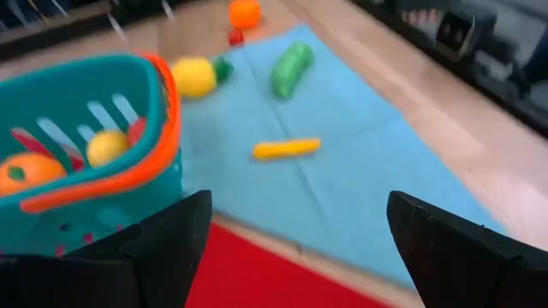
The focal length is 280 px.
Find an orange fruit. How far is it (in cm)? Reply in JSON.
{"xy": [241, 12], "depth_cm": 44.0}
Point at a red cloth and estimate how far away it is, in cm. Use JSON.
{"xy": [246, 278], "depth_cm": 20.1}
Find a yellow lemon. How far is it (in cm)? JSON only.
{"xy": [109, 144], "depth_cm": 27.3}
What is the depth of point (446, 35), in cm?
30.3
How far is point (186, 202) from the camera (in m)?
0.091
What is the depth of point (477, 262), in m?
0.065
